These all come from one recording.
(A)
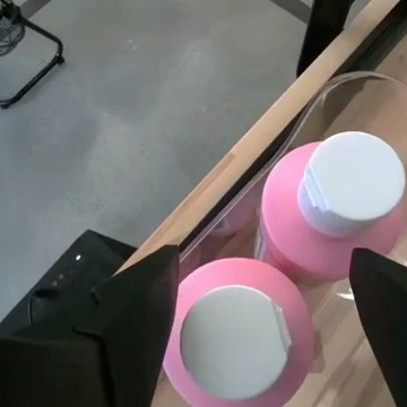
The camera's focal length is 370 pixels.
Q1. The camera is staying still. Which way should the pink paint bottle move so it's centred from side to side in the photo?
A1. left

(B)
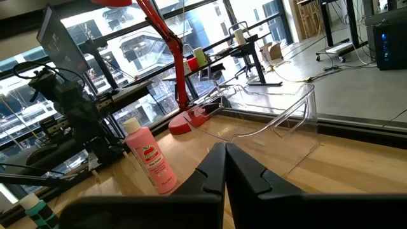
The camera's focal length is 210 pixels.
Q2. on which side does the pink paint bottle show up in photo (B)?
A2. left

